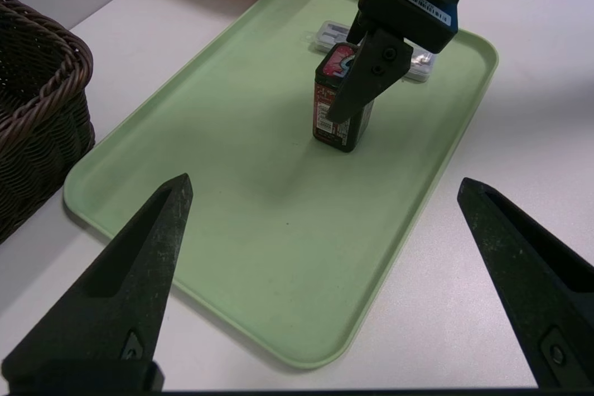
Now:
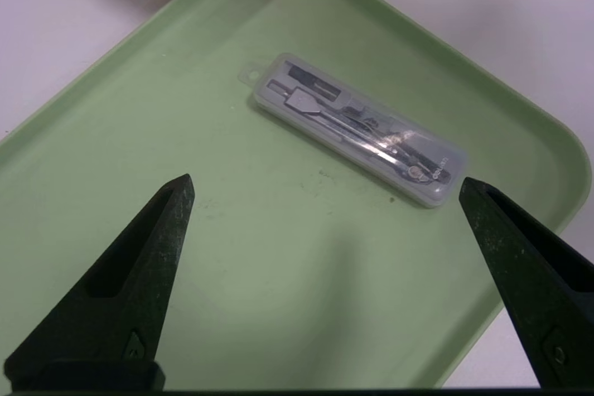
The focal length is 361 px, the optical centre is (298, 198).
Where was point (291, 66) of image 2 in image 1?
[332, 26]
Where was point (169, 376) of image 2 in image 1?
[305, 175]
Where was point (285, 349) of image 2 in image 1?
[367, 153]
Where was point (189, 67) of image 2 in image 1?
[270, 37]
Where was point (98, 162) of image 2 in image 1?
[229, 85]
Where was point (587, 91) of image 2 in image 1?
[487, 27]
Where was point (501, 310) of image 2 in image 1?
[474, 121]
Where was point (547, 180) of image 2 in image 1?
[479, 65]
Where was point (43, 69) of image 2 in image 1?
[177, 47]
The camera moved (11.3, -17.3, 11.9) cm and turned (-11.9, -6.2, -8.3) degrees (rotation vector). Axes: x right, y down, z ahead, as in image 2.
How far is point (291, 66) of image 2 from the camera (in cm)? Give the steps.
In image 1: (332, 26)
Lens distortion: small
Corrected for the turn = (332, 26) rotated by (11.9, 6.2, 8.3) degrees = (414, -72)
Shift in y = -72 - 66 = -138 px
Pixels from centre = -72 - 198 = -270 px
Depth = (focal length · move down - pixels from centre · move ahead) / shift = (361 · (-17.3) - (-270) · 11.9) / (-138) = (-6245.3 - (-3213)) / (-138) = -3032.3 / (-138) = 22.0 cm
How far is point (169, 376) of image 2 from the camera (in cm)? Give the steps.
In image 1: (305, 175)
Lens distortion: small
Corrected for the turn = (305, 175) rotated by (11.9, 6.2, 8.3) degrees = (354, 101)
Shift in y = 101 - 376 = -275 px
Pixels from centre = 101 - 198 = -97 px
Depth = (focal length · move down - pixels from centre · move ahead) / shift = (361 · (-17.3) - (-97) · 11.9) / (-275) = (-6245.3 - (-1154.3)) / (-275) = -5091 / (-275) = 18.5 cm
